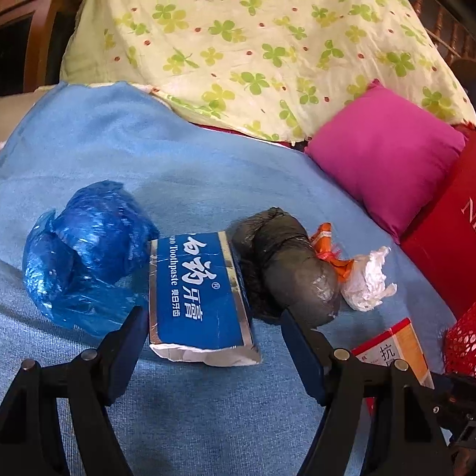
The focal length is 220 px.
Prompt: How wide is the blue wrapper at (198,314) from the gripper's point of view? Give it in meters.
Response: 0.06 meters wide.

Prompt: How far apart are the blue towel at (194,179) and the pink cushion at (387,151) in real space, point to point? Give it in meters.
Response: 0.40 meters

